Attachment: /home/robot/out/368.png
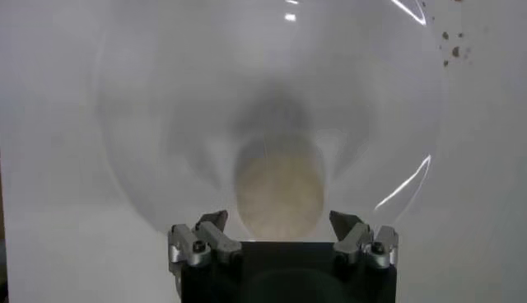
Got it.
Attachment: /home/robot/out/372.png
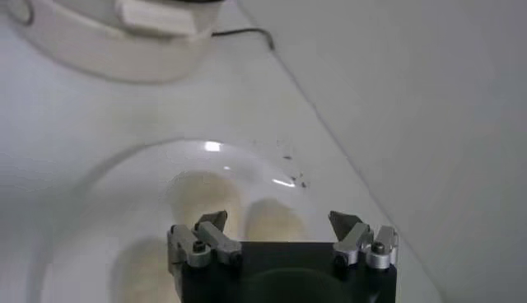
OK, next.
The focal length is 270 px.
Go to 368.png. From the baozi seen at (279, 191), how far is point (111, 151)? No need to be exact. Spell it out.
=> Sixteen centimetres.
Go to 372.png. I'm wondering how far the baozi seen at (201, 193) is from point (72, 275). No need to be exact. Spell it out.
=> Fifteen centimetres.
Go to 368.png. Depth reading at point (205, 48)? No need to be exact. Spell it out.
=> Twenty-five centimetres.
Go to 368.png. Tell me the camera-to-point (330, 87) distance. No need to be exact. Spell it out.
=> Twenty-seven centimetres.
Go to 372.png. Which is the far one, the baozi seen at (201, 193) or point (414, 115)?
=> Point (414, 115).
